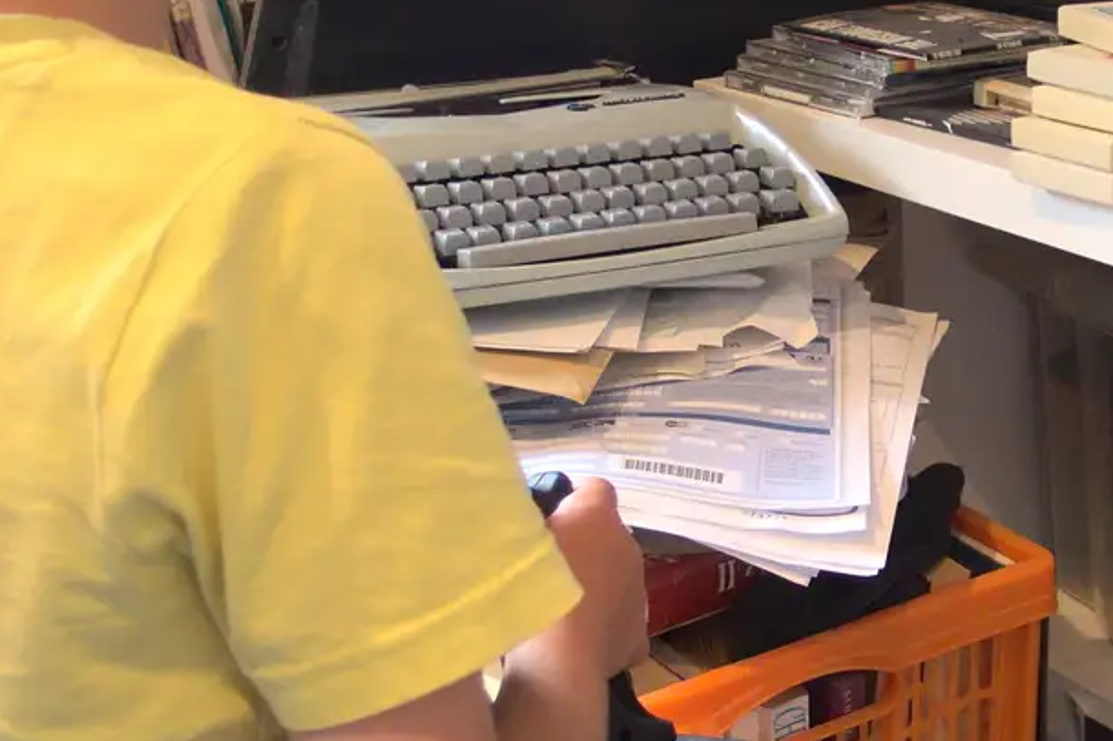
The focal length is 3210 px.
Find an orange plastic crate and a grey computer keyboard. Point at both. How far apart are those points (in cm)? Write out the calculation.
Orange plastic crate: pixel (911, 738), depth ≈ 179.7 cm
Grey computer keyboard: pixel (595, 188), depth ≈ 176.3 cm
Offset in the image plane ≈ 35.0 cm
Depth offset = 179.7 - 176.3 = 3.4 cm
Total distance = sqrt(offset in the image plane^2 + depth offset^2) = sqrt(35.0^2 + 3.4^2) = 35.2 cm
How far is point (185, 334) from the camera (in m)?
1.100
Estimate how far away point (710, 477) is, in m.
1.648
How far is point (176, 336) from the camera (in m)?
1.099
